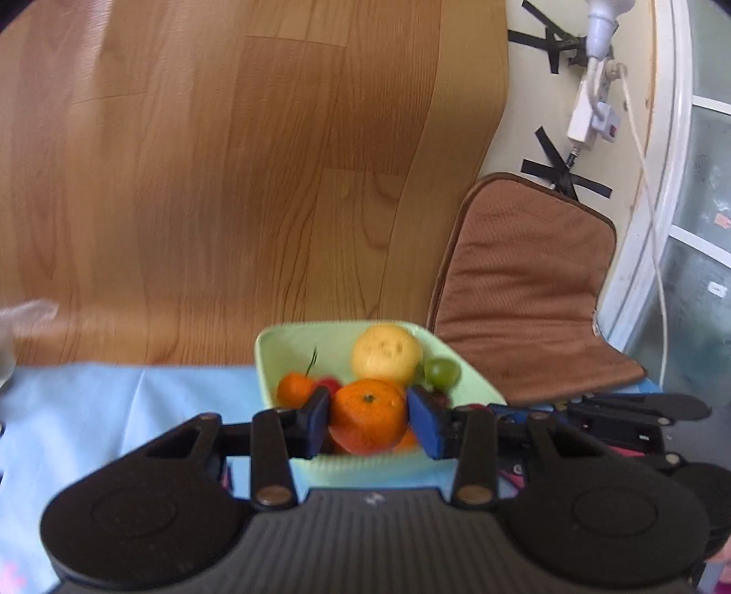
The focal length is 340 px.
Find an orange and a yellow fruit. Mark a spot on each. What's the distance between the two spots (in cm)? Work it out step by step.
Orange: pixel (368, 420), depth ≈ 13.2 cm
Yellow fruit: pixel (386, 354), depth ≈ 29.3 cm
Difference in the image plane ≈ 1.5 cm
Depth difference = 29.3 − 13.2 = 16.1 cm
Straight-line distance = √(difference in the image plane² + depth difference²) = √(1.5² + 16.1²) = 16.2 cm
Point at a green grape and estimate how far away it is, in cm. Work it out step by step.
Position in the image: (442, 371)
Edges: (424, 364), (458, 381)
Size in the image = √((458 − 424)² + (381 − 364)²) = 38 px
True size ≈ 3.4 cm
Distance = focal length × true size ÷ size in the image = 340 × 3.4 ÷ 38 = 30.4 cm
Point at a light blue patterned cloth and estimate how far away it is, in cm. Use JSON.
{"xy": [114, 411], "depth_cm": 21.6}
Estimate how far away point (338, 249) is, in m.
0.356
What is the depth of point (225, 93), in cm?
22.6
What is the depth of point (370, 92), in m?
0.262
